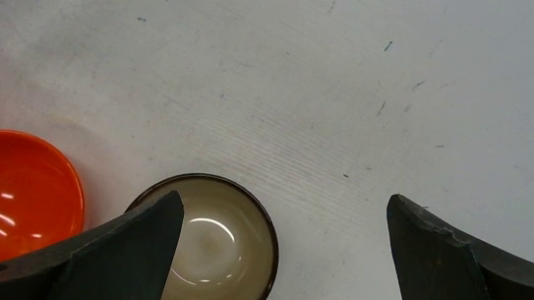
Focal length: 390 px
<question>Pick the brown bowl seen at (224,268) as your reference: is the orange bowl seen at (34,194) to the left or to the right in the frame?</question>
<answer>Left</answer>
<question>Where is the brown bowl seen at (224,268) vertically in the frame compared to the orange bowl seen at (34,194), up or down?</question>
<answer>Down</answer>
